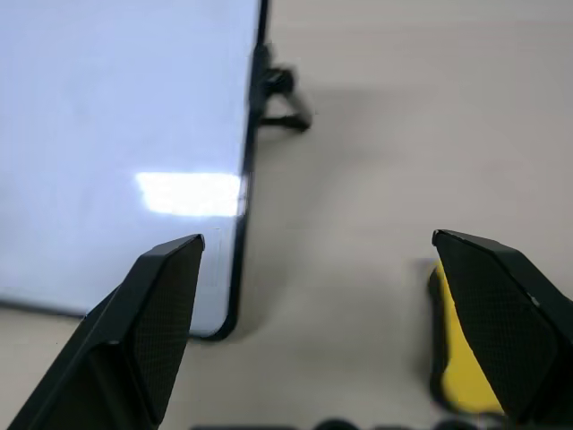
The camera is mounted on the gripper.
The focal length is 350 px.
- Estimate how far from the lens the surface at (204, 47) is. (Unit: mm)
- 183 mm
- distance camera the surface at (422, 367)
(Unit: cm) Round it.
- 16 cm
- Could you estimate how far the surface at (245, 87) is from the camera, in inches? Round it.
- 7 in
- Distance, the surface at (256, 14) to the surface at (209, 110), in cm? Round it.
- 5 cm
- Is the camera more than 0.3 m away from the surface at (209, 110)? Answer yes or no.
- No
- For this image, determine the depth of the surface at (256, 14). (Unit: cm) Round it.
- 18 cm
